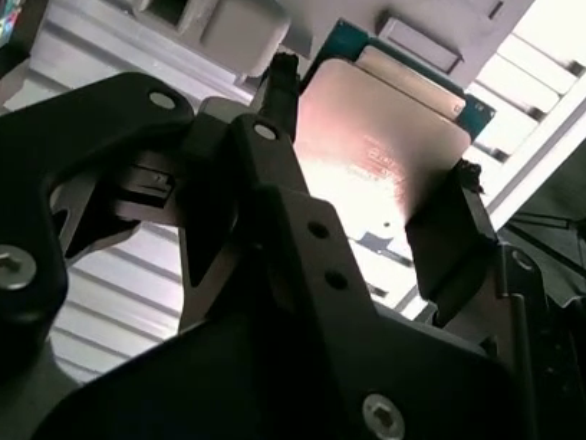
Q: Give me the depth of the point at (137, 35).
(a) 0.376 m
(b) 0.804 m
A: a
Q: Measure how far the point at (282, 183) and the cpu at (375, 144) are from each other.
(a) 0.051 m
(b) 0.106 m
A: a
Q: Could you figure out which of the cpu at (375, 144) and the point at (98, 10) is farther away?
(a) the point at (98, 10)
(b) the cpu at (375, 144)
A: a
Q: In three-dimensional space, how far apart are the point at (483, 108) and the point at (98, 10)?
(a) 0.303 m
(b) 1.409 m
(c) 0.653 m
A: a
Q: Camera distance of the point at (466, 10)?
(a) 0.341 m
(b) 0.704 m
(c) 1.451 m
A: a
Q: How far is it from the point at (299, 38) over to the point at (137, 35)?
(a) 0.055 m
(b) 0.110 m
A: b
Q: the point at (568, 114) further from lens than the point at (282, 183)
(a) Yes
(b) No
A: a
